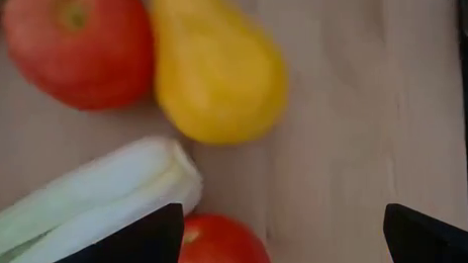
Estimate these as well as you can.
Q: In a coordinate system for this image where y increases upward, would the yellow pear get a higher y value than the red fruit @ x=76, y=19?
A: No
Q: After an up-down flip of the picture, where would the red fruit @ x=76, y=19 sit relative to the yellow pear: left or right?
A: Left
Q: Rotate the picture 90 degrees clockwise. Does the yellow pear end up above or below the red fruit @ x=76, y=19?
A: Below
